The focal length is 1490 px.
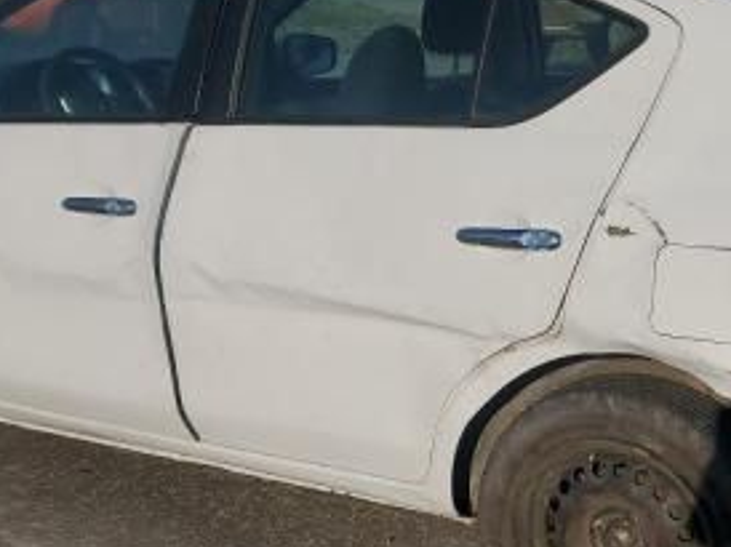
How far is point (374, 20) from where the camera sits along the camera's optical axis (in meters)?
3.70

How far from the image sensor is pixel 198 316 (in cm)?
373

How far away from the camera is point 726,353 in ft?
9.83

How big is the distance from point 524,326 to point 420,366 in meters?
0.30

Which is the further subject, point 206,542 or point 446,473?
point 206,542

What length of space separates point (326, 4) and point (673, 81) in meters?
1.01

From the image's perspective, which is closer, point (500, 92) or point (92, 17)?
point (500, 92)

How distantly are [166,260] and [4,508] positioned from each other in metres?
1.18

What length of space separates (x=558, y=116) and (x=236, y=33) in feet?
3.11

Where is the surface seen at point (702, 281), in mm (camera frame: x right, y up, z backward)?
(694, -16, -3021)

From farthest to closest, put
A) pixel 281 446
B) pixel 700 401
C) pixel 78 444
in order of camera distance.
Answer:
pixel 78 444, pixel 281 446, pixel 700 401

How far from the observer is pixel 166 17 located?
13.0ft

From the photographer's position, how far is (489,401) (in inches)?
133

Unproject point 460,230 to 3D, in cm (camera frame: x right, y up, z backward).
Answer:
(21, 9, -330)

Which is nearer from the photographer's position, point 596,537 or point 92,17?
point 596,537

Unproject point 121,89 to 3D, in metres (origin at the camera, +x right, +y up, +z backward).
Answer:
(-0.64, 0.49, -4.03)

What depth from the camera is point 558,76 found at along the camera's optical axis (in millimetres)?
3311

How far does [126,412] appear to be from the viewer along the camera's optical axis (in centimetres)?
397

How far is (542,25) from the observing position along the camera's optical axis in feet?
11.0

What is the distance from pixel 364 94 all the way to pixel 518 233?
0.61 metres

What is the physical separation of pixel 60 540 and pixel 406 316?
4.64 feet

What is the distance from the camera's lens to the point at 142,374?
389 centimetres

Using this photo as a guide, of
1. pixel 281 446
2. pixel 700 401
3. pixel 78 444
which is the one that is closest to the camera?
pixel 700 401
